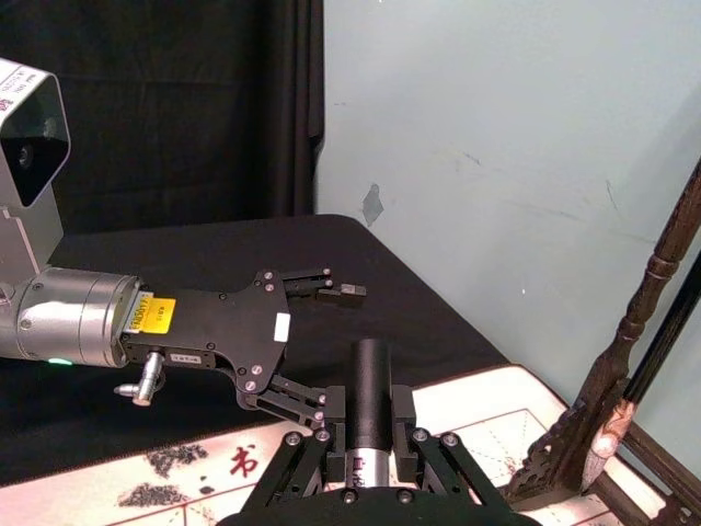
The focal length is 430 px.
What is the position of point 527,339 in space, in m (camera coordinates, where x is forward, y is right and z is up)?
(0.443, 0.185, -0.078)

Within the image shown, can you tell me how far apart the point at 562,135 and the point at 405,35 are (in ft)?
0.963

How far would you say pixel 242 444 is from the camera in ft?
1.126

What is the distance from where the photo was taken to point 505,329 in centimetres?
46.9

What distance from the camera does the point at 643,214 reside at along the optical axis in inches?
12.97

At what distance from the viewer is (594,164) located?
36.2 centimetres

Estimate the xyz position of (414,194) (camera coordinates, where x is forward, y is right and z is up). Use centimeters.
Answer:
(60.0, 9.3, 9.5)

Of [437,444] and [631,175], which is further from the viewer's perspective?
[631,175]

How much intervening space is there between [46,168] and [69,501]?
243 millimetres

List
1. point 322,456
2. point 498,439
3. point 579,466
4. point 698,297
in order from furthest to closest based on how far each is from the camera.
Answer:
1. point 498,439
2. point 579,466
3. point 698,297
4. point 322,456

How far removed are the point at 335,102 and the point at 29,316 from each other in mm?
664

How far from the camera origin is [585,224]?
0.374 meters

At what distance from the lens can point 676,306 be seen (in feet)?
0.706

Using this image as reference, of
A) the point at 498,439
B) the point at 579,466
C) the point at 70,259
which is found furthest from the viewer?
the point at 70,259

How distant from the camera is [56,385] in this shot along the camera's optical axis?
381 mm

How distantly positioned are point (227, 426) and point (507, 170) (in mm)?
364

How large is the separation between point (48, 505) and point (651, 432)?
1.473ft

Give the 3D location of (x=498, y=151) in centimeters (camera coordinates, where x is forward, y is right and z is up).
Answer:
(45.5, 16.0, 11.8)

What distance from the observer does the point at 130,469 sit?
12.44 inches

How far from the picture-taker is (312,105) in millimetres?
827

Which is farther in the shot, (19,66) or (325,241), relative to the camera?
(325,241)

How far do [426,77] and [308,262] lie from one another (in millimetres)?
292

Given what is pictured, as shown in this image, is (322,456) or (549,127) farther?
(549,127)
